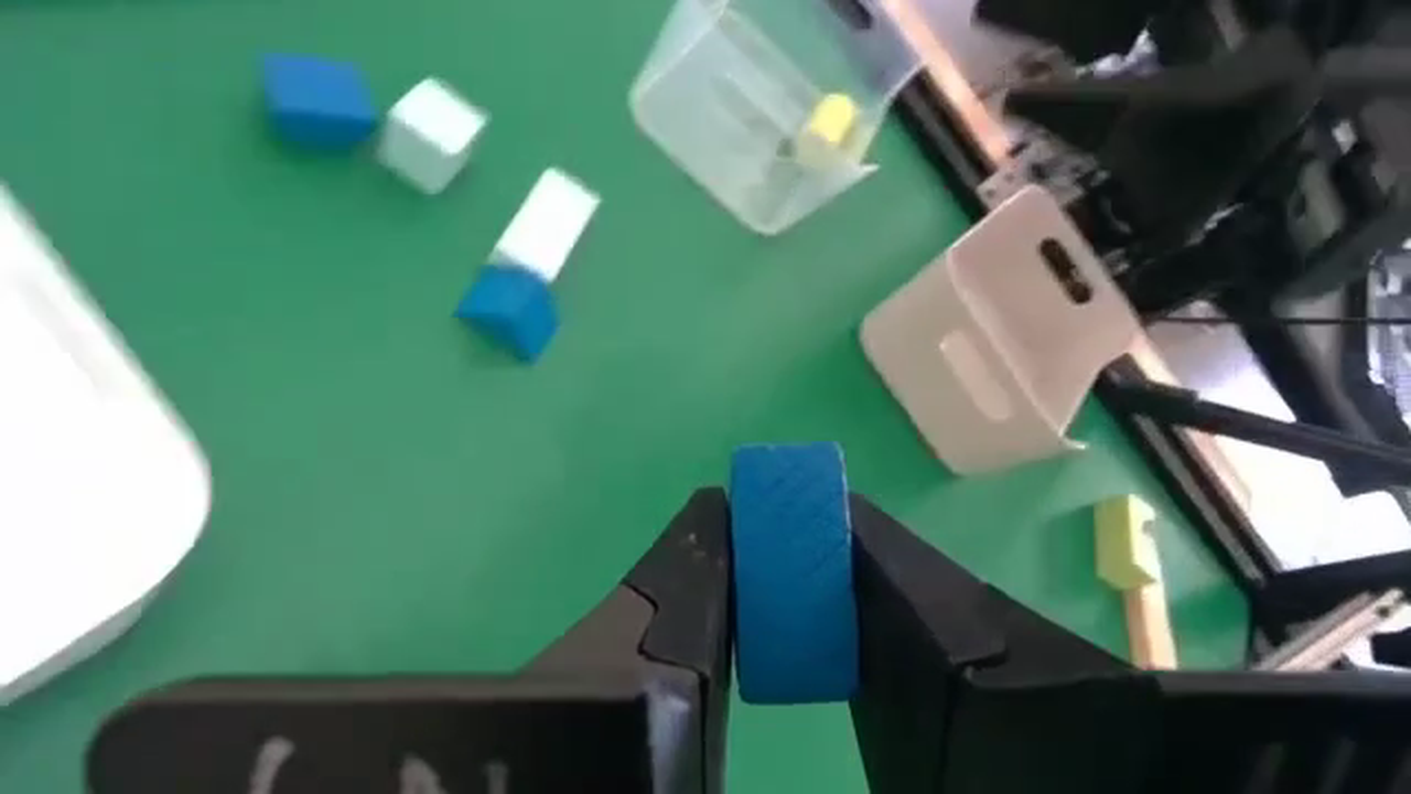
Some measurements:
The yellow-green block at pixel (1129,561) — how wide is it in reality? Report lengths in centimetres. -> 4.2 centimetres.
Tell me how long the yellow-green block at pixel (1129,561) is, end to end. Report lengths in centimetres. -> 6.3 centimetres.
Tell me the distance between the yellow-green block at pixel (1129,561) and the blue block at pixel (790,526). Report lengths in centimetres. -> 49.7 centimetres.
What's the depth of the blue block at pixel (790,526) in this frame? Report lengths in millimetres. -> 86 millimetres.
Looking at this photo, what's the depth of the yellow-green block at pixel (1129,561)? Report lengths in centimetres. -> 48.8 centimetres.
